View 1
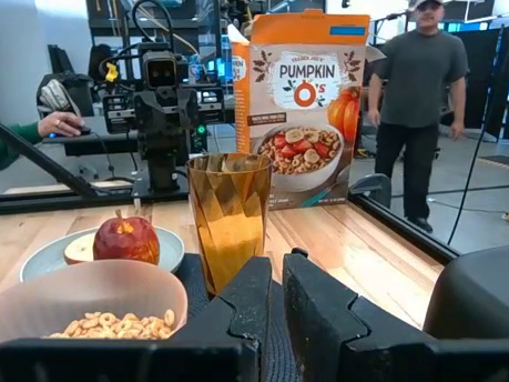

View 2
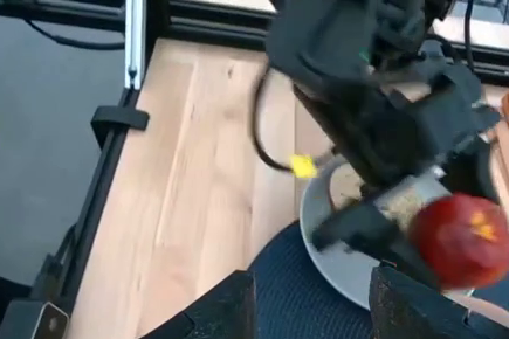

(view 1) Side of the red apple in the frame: left.
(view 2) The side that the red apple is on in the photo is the right.
